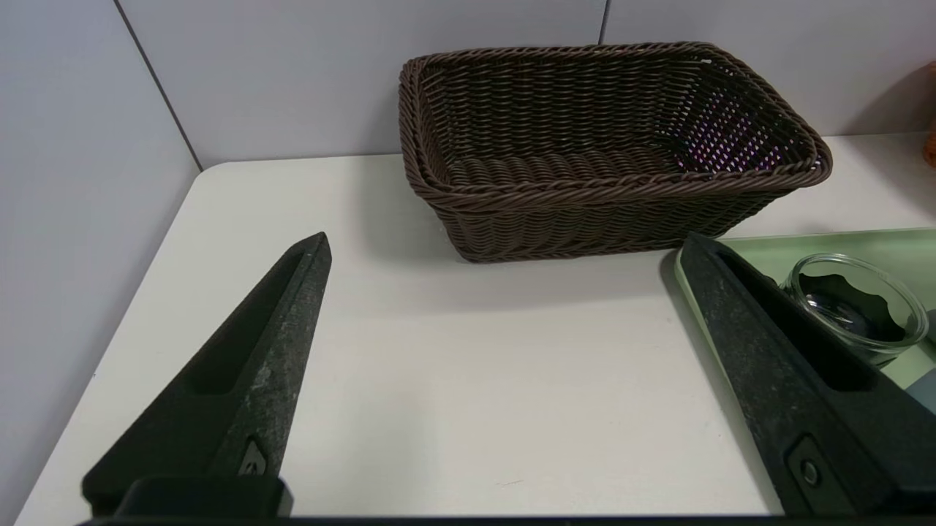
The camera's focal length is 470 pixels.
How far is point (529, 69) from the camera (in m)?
0.425
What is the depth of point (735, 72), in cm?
40.2
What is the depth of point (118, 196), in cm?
37.4
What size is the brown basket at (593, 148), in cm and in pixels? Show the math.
Physical size ≈ 29.8 cm
Opposite edges: (404, 159), (819, 137)
Apparent size = √((819 − 404)² + (159 − 137)²) = 416 px
